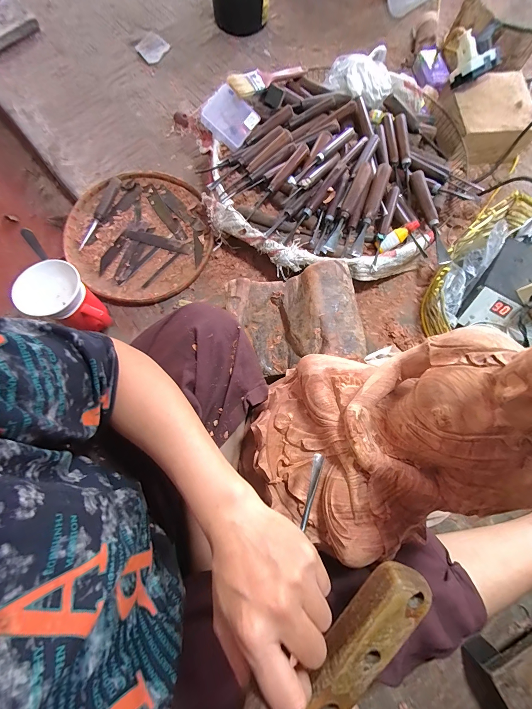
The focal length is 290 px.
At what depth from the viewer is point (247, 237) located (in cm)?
52.8

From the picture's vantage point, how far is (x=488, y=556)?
358 millimetres

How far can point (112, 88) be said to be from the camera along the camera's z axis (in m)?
0.731

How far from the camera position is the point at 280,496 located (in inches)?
12.57

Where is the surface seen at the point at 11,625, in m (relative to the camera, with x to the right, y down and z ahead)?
(-0.147, 0.156, 0.167)

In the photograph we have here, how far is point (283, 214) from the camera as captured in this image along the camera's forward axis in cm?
52.1

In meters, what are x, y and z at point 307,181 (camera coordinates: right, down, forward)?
(0.072, -0.301, 0.507)

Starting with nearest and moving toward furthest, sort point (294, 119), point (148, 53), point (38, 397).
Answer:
1. point (38, 397)
2. point (294, 119)
3. point (148, 53)

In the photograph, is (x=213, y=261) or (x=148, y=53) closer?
(x=213, y=261)

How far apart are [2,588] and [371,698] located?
500 millimetres

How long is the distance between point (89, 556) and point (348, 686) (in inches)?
8.95

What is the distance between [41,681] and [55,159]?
0.904 meters

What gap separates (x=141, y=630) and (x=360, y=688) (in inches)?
7.63

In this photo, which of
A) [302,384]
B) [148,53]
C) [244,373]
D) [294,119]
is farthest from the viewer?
[148,53]

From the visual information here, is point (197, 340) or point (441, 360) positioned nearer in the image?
point (441, 360)

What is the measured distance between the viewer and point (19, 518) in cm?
17.4

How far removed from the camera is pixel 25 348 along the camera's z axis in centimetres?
22.0

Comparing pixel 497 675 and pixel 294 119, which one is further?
pixel 294 119

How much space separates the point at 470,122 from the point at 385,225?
28.9 centimetres

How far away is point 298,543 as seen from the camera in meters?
0.208

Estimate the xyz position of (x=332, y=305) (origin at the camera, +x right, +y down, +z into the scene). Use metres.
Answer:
(0.102, -0.076, 0.447)

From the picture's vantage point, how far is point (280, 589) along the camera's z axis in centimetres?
18.5
